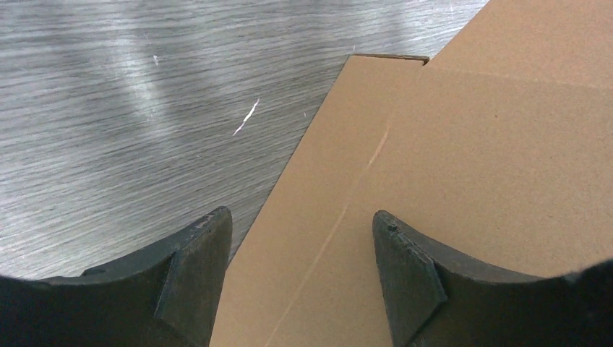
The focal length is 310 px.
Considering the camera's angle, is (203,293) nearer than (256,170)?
Yes

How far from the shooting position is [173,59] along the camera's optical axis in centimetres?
14.8

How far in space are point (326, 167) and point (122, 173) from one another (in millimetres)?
108

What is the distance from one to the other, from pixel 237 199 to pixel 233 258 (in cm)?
4.0

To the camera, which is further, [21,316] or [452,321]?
[452,321]

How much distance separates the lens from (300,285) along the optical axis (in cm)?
16.2

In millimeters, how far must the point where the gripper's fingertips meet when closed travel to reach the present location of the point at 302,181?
47

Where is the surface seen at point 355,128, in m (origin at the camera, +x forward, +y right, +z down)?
(0.183, 0.029, -0.028)

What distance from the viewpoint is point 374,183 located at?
0.160 m

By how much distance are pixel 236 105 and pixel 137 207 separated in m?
0.075

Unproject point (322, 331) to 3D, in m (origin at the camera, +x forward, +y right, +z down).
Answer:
(0.144, 0.007, 0.072)

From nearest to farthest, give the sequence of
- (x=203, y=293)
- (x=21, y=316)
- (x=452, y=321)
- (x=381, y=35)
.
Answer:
1. (x=21, y=316)
2. (x=452, y=321)
3. (x=203, y=293)
4. (x=381, y=35)

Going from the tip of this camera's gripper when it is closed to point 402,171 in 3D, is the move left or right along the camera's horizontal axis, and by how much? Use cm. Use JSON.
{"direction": "right", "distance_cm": 4.9}

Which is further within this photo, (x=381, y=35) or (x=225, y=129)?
(x=381, y=35)

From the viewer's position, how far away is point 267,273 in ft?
0.592

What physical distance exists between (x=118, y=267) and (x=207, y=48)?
11.7 cm

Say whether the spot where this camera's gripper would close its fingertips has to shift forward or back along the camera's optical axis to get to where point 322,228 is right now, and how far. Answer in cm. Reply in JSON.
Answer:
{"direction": "forward", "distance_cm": 1.9}

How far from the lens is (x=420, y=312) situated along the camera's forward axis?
0.283 ft

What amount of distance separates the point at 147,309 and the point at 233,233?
0.136 metres

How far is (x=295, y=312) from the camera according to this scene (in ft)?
0.514

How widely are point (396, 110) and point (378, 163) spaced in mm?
31

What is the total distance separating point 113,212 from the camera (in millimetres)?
156

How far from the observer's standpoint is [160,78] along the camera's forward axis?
148 mm

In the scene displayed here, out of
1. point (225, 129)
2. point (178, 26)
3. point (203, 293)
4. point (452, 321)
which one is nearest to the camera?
point (452, 321)

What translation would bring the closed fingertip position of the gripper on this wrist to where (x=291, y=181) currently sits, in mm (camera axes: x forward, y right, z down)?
(52, -7, -14)

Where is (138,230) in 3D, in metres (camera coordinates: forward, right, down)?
(0.167, -0.090, 0.030)

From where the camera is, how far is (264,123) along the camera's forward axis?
191 mm
